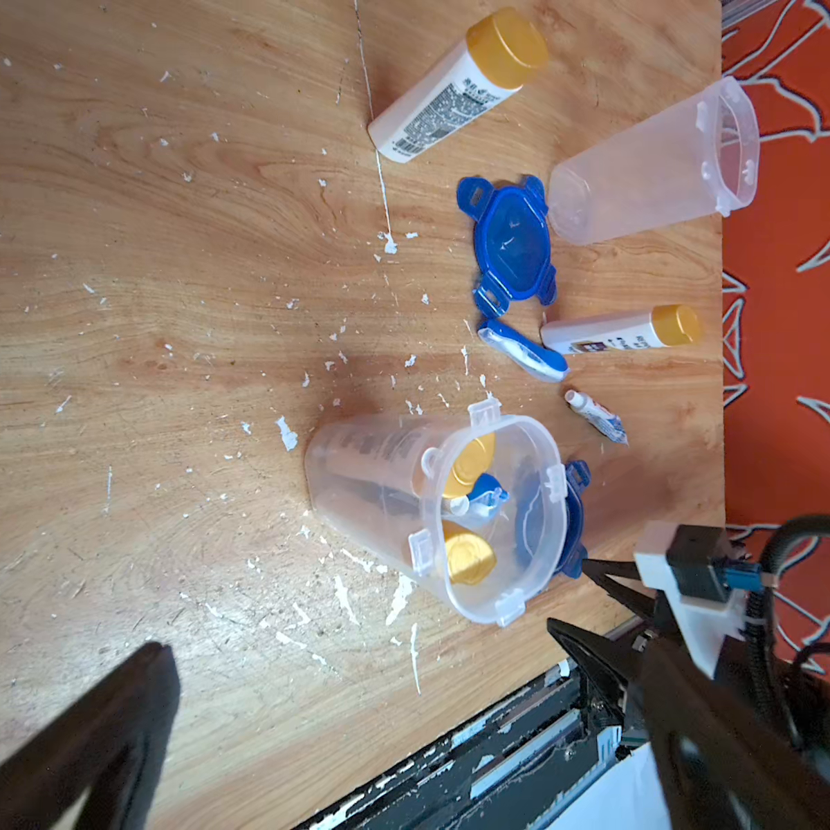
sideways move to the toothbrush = right by 10 centimeters
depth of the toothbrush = 38 centimeters
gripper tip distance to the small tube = 39 centimeters
